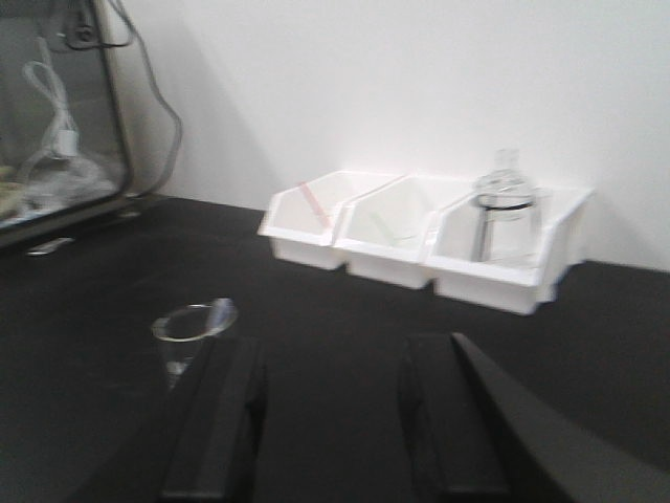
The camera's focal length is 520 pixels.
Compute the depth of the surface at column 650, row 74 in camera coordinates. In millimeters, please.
680

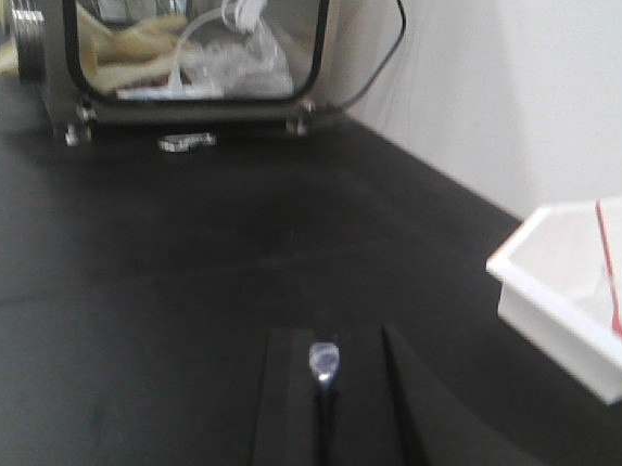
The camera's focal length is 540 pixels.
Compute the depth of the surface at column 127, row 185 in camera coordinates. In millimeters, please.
698

